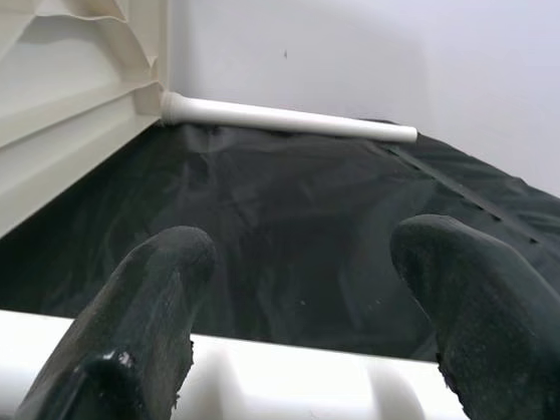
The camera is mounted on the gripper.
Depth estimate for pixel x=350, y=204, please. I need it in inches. 14.0 in.
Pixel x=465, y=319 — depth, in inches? 2.9 in.
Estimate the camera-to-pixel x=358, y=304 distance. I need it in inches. 8.8 in.
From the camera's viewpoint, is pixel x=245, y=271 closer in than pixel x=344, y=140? Yes.
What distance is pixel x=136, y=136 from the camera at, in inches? 20.2 in.
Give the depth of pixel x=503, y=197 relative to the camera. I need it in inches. 16.9 in.
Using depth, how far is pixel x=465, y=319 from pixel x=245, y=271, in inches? 7.1 in.
